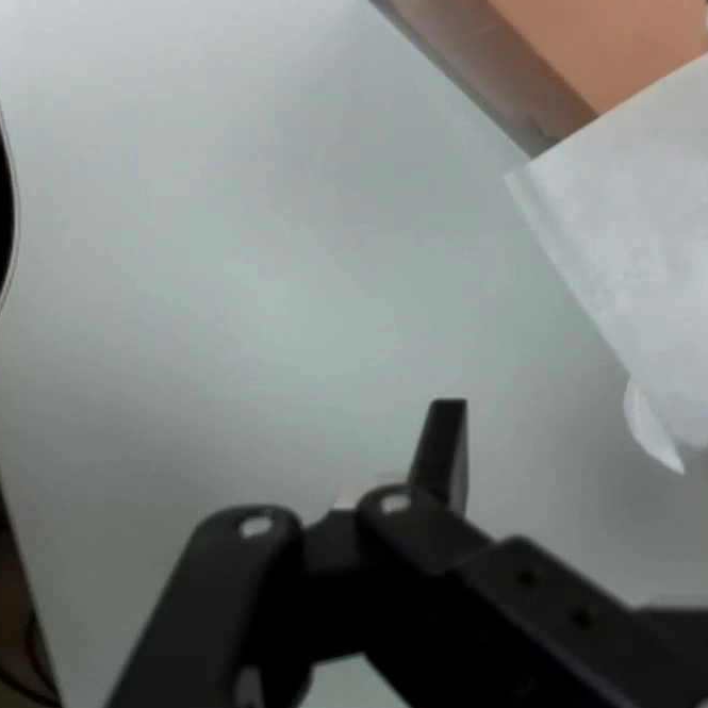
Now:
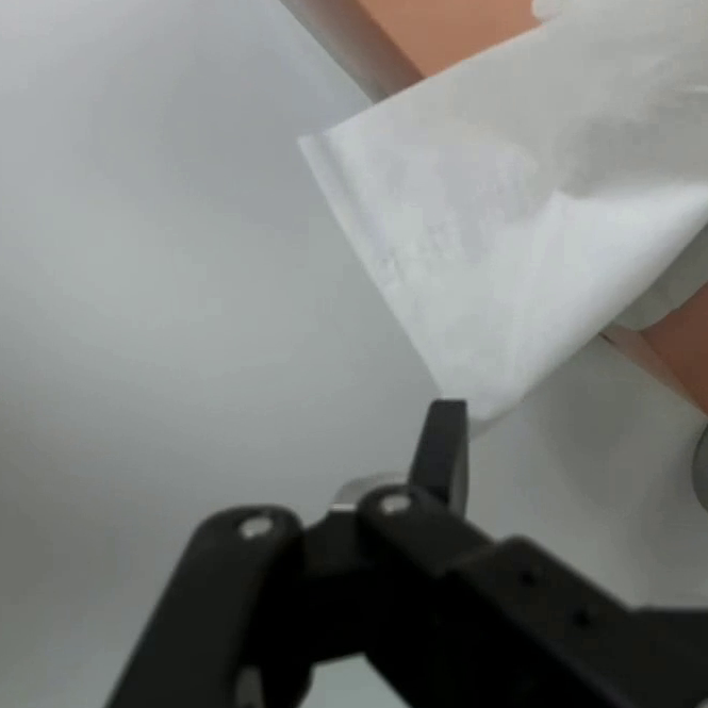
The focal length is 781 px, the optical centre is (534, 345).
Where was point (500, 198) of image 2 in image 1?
[702, 217]
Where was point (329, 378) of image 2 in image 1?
[486, 417]
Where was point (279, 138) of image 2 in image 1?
[431, 186]
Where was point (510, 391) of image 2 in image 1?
out of view
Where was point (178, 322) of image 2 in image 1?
[345, 370]
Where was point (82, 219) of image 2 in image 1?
[257, 279]
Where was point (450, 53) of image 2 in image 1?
[618, 81]
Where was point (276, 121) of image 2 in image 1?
[427, 170]
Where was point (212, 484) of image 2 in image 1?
hidden
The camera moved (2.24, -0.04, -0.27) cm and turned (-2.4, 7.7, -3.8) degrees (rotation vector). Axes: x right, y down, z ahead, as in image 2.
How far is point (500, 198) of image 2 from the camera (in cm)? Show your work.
Match in image 1: (702, 217)
Lens distortion: small
Corrected for the turn = (702, 217) rotated by (2.4, -7.7, 3.8) degrees = (605, 194)
Shift in x = 605 - 500 = 105 px
Pixels from centre = 605 - 534 = 71 px
Depth = (focal length × move right - pixels from centre × move ahead) / shift = (781 × 2.24 - 71 × (-0.27)) / 105 = (1749.44 - (-19.17)) / 105 = 1768.61 / 105 = 16.8 cm
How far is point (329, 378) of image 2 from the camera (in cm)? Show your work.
Match in image 1: (486, 417)
Lens distortion: small
Corrected for the turn = (486, 417) rotated by (2.4, -7.7, 3.8) degrees = (376, 378)
Shift in x = 376 - 329 = 47 px
Pixels from centre = 376 - 534 = -158 px
Depth = (focal length × move right - pixels from centre × move ahead) / shift = (781 × 2.24 - (-158) × (-0.27)) / 47 = (1749.44 - 42.66) / 47 = 1706.78 / 47 = 36.3 cm
